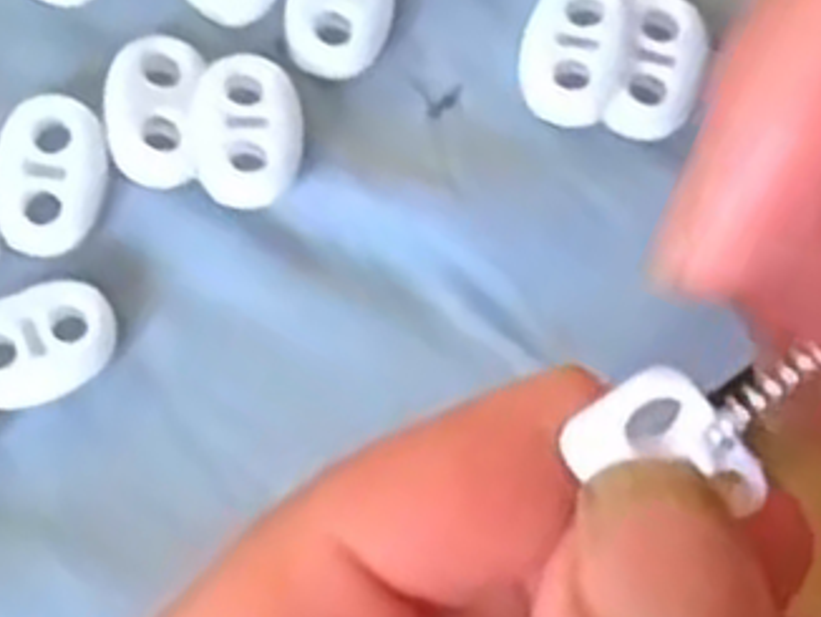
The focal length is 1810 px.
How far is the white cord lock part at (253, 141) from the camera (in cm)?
25.3
